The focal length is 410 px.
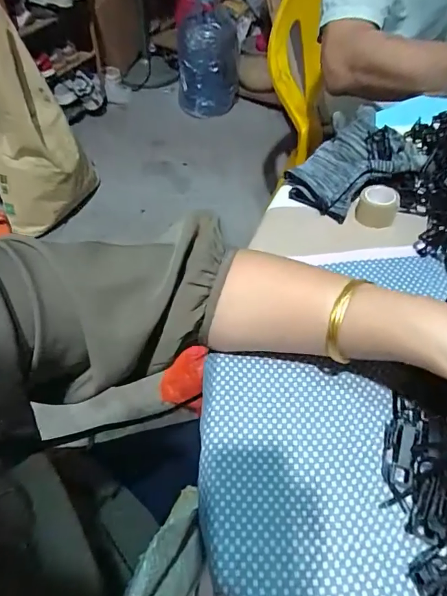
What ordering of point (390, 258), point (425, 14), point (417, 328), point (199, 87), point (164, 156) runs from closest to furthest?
point (417, 328) < point (390, 258) < point (425, 14) < point (164, 156) < point (199, 87)

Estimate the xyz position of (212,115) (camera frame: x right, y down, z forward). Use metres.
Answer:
(-0.058, -0.982, 2.222)

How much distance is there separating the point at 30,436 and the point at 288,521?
165 millimetres

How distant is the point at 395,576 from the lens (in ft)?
0.776

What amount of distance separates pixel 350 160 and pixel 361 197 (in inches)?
2.12

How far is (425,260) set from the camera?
1.284 ft

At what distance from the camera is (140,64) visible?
2.539 m

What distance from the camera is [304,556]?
0.240 metres

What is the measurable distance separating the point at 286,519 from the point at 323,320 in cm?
12.5

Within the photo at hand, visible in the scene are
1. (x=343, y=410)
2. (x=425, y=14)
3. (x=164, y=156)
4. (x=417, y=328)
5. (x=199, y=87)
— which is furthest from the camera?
(x=199, y=87)

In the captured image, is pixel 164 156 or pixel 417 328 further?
pixel 164 156

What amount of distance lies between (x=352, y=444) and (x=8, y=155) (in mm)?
1487

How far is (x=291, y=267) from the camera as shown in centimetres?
29.1

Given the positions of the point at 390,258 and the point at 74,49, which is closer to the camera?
the point at 390,258

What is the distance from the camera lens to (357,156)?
0.436 metres

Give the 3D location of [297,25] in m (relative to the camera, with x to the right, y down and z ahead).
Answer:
(0.196, -0.719, 1.089)

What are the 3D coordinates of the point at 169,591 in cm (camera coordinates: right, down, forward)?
(-5.4, 29.3, 41.3)

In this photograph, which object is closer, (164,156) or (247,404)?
(247,404)

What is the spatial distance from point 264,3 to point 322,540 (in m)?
2.727

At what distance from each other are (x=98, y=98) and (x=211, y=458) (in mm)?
2282

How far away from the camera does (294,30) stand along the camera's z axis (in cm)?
110.7

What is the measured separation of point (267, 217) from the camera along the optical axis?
441mm

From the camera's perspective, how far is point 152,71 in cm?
253.8
